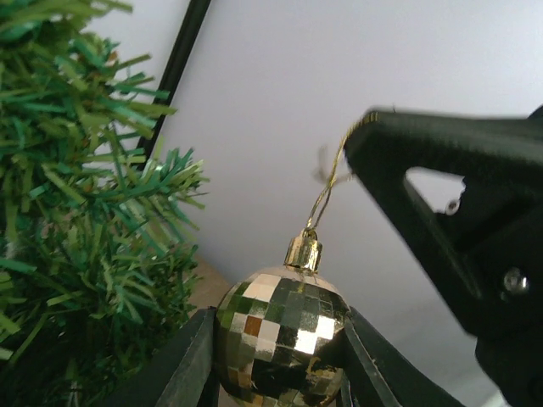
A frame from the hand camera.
<question>What's the range from the camera to the spot at pixel <378, 138>, in centimeters? Round it.</question>
<answer>About 8 centimetres.</answer>
<question>What's the range from the camera to the spot at pixel <56, 162>, in centimeters? Round it.</question>
<answer>About 9 centimetres.</answer>
<question>What's the range from the camera to the spot at pixel <292, 124>, in centimeters? Round it.</question>
<answer>About 68 centimetres.</answer>
<question>What's the range from the camera to the spot at pixel <28, 87>, in centimeters? Round it.</question>
<answer>About 7 centimetres.</answer>
<question>What's the range from the camera to the spot at pixel <104, 80>, in centimeters? Round it.</question>
<answer>About 8 centimetres.</answer>
